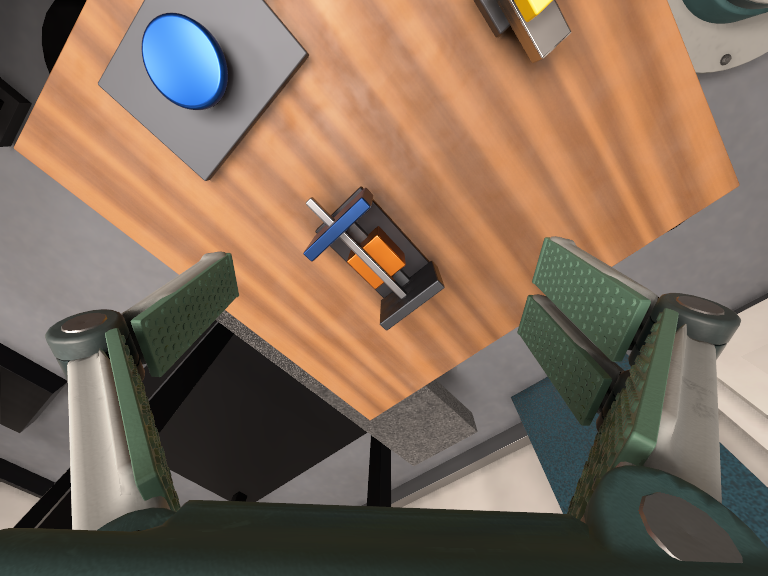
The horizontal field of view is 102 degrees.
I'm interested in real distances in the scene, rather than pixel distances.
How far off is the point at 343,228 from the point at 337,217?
2.5 centimetres

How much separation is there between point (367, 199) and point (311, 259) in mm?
88

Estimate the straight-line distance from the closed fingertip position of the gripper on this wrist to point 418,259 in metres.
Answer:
0.234

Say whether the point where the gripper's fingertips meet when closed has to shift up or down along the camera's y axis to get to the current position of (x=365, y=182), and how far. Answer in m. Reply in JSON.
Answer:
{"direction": "up", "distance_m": 0.122}

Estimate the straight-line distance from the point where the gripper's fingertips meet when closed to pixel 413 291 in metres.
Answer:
0.202

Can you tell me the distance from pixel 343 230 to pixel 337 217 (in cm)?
2.6

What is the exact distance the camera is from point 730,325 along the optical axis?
9.1 centimetres

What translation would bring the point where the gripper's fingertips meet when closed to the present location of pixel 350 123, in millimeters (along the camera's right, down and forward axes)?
(-37, -177, 169)

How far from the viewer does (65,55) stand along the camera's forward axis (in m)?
0.321

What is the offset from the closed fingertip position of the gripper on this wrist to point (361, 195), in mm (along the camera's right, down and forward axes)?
(-23, -91, 146)

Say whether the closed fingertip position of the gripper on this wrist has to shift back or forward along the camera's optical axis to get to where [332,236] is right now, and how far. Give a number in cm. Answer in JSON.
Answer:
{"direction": "forward", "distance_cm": 15.3}

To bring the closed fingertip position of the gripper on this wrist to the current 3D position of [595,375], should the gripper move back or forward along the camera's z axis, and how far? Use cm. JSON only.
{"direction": "back", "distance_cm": 5.4}

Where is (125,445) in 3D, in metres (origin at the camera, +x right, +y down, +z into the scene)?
(-0.056, 0.034, 0.068)

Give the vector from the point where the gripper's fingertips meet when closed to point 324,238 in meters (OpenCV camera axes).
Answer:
(-0.062, -0.048, 0.154)

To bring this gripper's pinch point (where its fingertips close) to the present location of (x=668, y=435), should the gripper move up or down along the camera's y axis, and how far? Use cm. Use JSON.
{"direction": "down", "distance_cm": 3.1}

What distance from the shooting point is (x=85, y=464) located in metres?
0.069

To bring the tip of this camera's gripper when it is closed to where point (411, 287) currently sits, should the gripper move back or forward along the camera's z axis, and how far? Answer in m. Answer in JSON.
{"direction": "forward", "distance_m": 0.211}

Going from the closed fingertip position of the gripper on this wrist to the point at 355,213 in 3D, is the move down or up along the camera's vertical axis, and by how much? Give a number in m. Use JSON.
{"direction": "up", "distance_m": 0.072}

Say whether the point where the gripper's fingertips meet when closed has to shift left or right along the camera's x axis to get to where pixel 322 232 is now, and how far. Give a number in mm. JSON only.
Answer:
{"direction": "left", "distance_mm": 67}

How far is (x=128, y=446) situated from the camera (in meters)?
0.067
